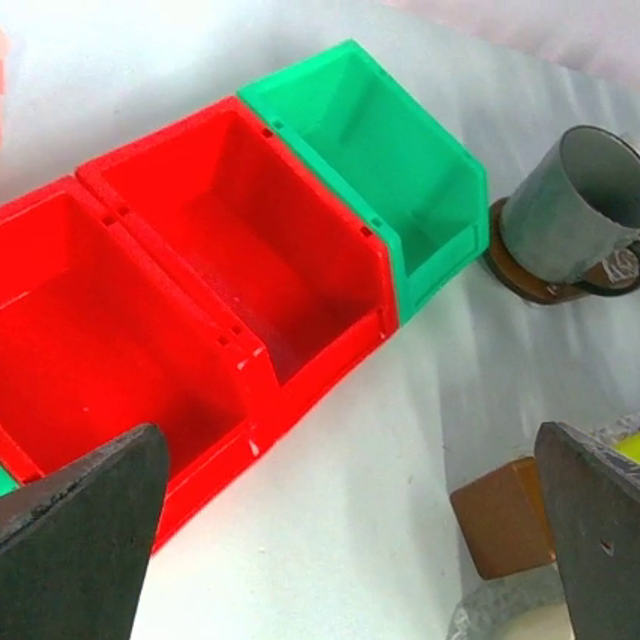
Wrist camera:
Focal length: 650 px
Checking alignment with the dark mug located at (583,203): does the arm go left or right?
Right.

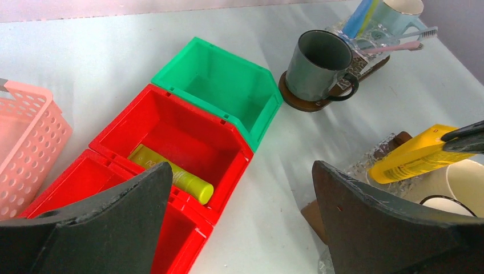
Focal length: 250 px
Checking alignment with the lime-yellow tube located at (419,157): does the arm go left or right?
Right.

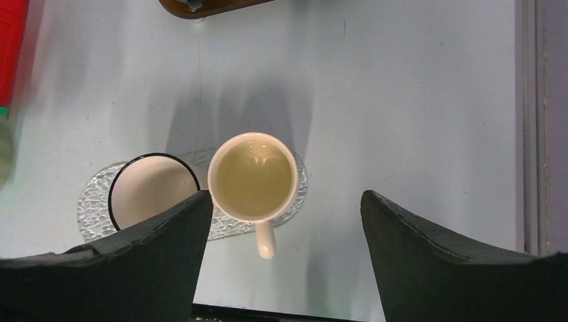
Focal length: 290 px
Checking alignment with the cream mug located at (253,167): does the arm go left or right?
Left.

